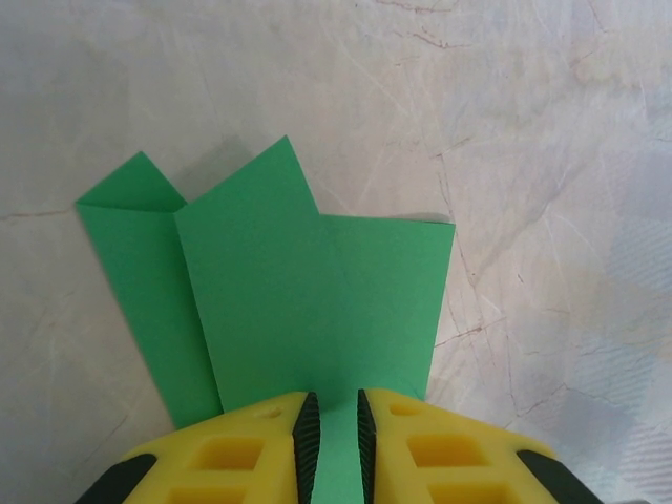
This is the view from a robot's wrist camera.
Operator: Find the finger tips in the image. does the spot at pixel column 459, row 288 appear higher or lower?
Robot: higher
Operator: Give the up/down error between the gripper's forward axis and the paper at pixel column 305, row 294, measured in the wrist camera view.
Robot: 2.8 cm up
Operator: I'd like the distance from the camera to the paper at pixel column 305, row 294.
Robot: approximately 8.3 cm
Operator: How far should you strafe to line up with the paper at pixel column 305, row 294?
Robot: 0.6 cm left
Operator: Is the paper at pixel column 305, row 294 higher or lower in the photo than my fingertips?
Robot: higher
